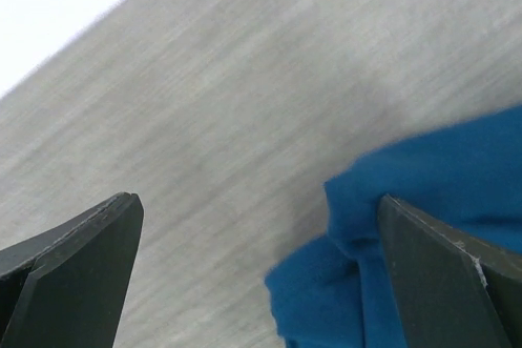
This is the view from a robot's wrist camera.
whats the distance to the blue fabric located at (514, 176) from the gripper fingers
Report lengths in m. Format: JSON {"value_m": 0.106}
